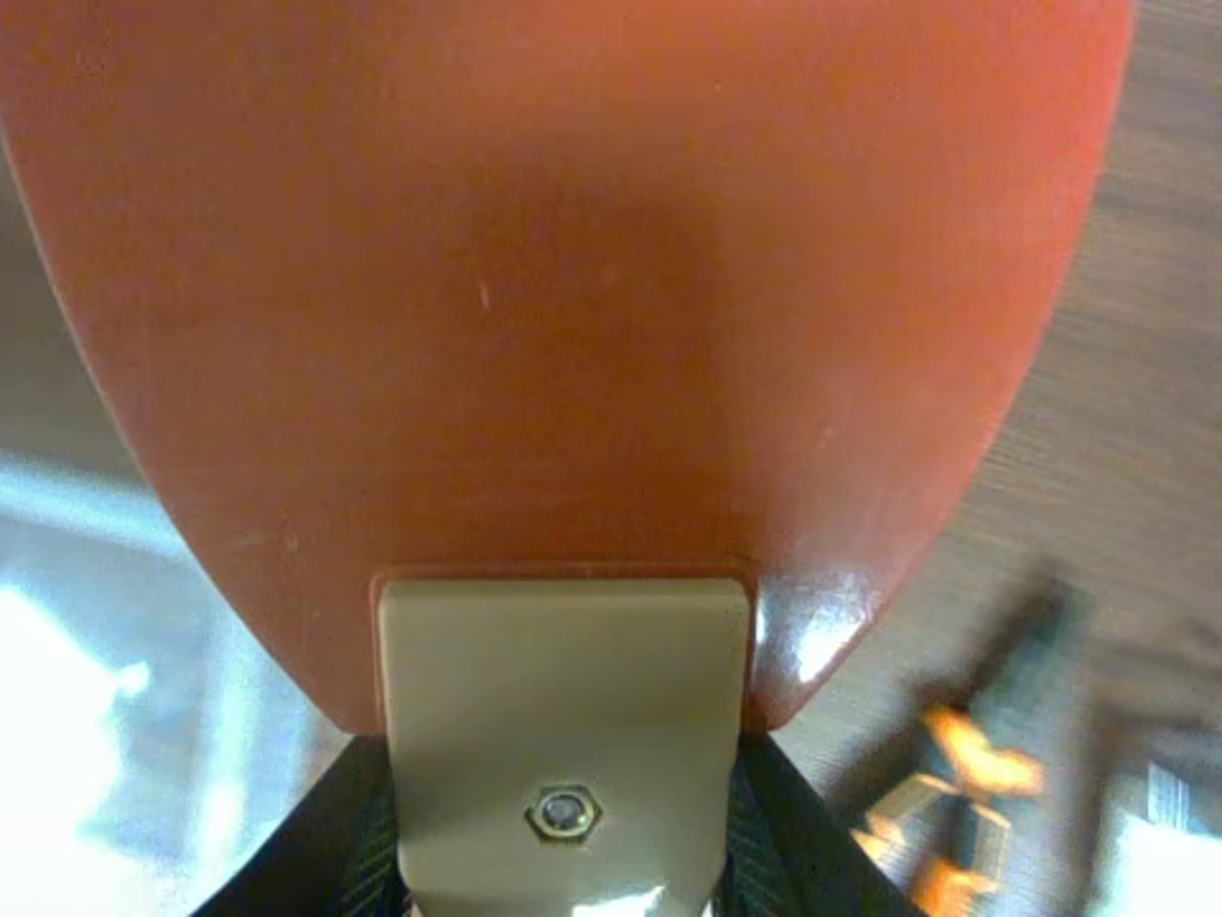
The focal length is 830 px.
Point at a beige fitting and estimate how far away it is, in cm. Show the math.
Pixel: (558, 742)
Edge pixels: (388, 747), (734, 747)
Size in pixels = 734 - 388 = 346 px
True size: about 3.3 cm
Distance = focal length * true size / size in pixels = 830 * 3.3 / 346 = 7.9 cm
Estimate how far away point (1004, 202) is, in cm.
7.2
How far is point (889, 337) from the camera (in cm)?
7.4
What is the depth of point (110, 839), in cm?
36.2
